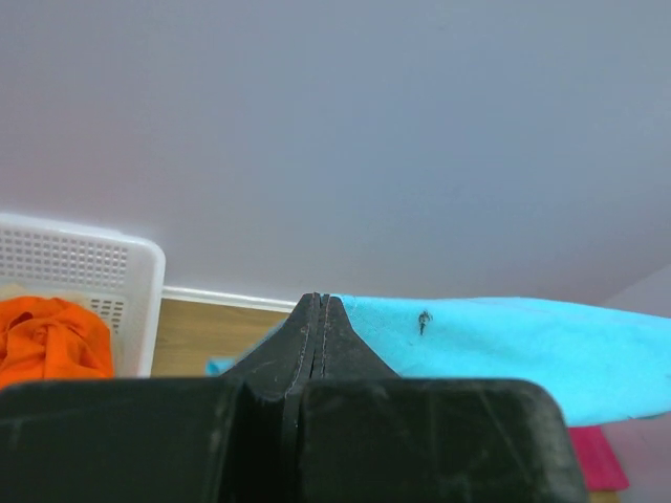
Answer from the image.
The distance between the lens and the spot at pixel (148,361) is 48 centimetres.
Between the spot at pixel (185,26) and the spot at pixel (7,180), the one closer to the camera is the spot at pixel (185,26).
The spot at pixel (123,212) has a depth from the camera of 54 centimetres.
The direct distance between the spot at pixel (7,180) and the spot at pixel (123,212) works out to 13 centimetres.
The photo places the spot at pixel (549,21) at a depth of 40 centimetres.
